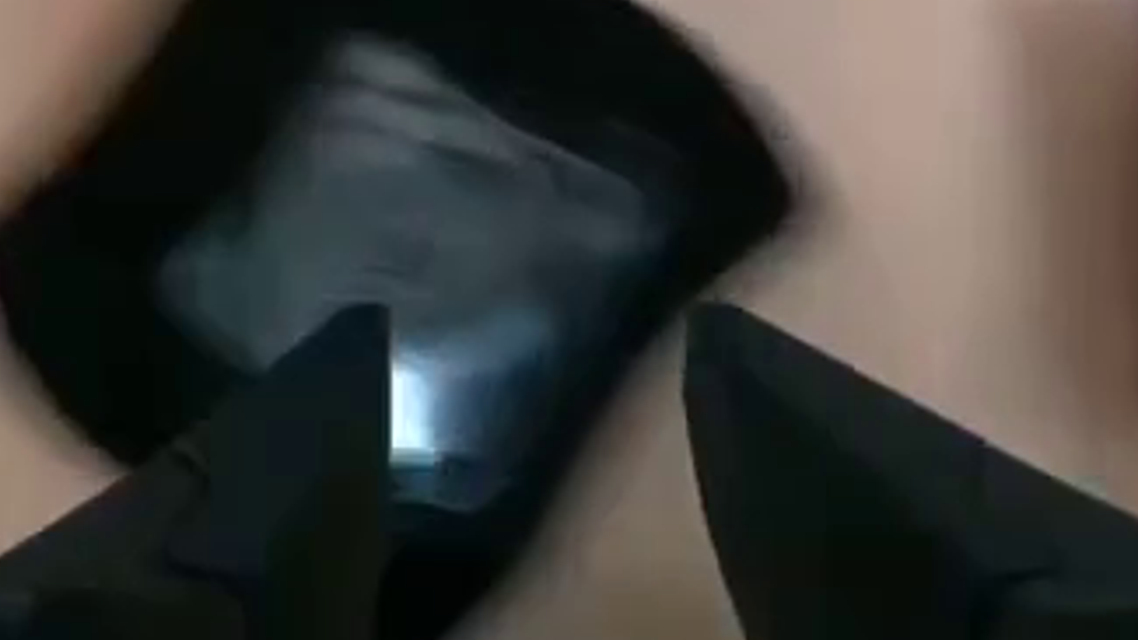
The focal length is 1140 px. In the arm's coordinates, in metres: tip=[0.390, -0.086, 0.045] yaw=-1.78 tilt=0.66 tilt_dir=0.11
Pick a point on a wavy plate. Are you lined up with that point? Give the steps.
Wavy plate: pixel (379, 239)
Spot straight below the gripper: (602, 399)
Error right in the picture ≈ -0.032 m
Error up in the picture ≈ 0.024 m
Picture right, in the arm's axes = (cos(yaw), sin(yaw)) = (cos(-1.78), sin(-1.78)) = (-0.208, -0.978)
Picture up, in the arm's axes = (-sin(yaw), cos(yaw)) = (0.978, -0.208)
Move = error right × picture right + error up × picture up = -0.032 × (-0.208, -0.978) + 0.024 × (0.978, -0.208) = (0.030, 0.026) m
New position = tip + move = (0.390, -0.086) + (0.030, 0.026) = (0.420, -0.060) m
Distance to move = √(0.030² + 0.026²) = 0.040 m
Lined up (within 0.02 m)? 0.040 ≥ 0.02, so no
